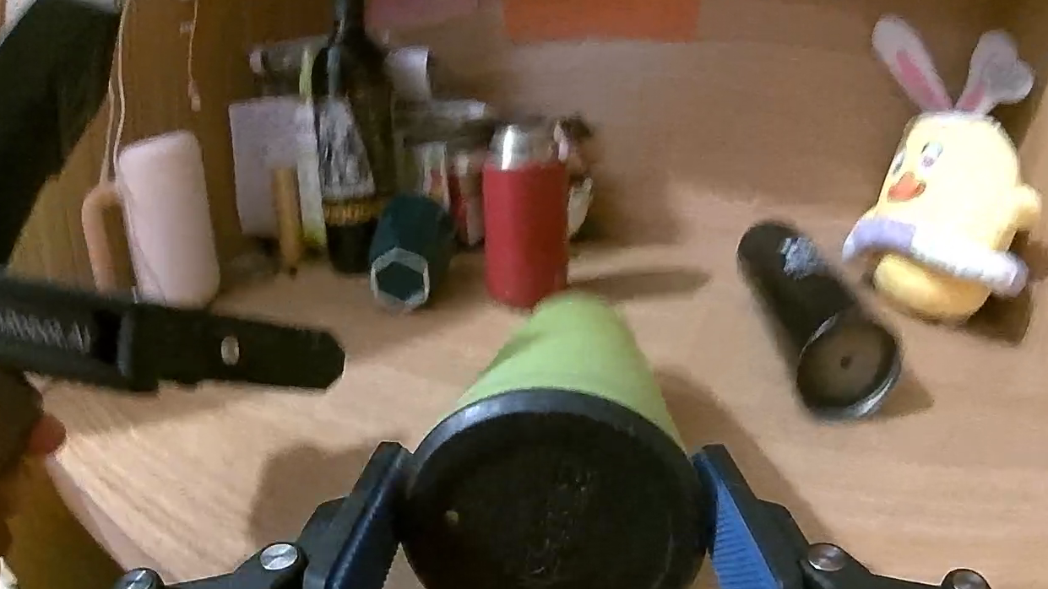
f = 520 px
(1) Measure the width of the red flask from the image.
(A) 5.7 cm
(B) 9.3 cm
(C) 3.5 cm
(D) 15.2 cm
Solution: (A) 5.7 cm
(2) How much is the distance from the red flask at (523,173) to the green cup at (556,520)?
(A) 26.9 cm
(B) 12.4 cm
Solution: (A) 26.9 cm
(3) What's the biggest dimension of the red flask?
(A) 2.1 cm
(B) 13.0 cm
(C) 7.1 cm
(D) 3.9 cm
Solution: (B) 13.0 cm
